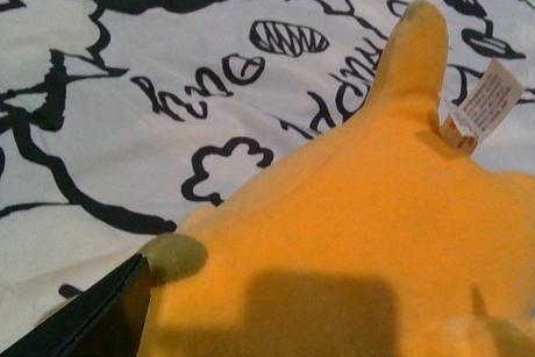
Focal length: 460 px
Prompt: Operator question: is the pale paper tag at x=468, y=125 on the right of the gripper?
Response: Yes

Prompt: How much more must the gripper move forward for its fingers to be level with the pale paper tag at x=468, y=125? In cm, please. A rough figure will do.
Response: 10

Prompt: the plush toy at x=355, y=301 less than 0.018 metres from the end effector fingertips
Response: No

